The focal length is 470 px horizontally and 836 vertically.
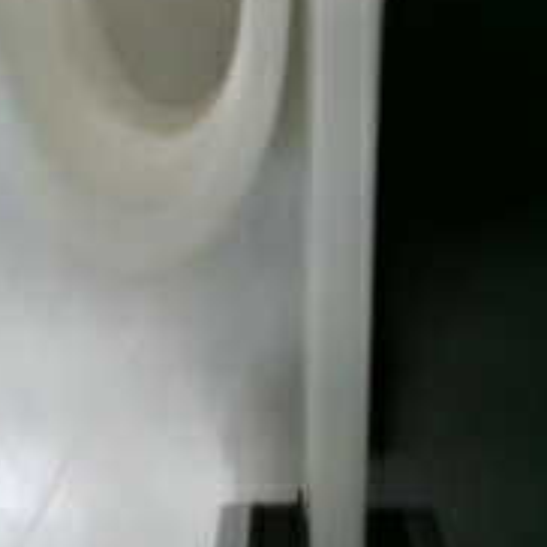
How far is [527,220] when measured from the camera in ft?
0.33

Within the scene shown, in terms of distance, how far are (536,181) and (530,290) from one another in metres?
0.01

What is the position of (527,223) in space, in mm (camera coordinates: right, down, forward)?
(55, -6, 101)

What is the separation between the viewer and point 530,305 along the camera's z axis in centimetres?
10.4

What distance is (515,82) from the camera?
0.10 m

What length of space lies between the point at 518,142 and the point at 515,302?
0.02m

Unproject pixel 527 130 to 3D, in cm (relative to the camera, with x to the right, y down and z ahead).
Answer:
(5.3, -1.7, 9.7)

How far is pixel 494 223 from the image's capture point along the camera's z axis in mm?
101

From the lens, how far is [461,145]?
9.8cm

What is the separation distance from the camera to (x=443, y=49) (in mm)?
95

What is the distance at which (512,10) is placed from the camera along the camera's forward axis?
9.3 centimetres

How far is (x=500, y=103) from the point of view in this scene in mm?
96

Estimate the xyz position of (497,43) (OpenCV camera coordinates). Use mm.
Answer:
(45, -26, 94)

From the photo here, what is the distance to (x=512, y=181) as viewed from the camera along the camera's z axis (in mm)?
99

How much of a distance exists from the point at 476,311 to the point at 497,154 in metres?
0.02
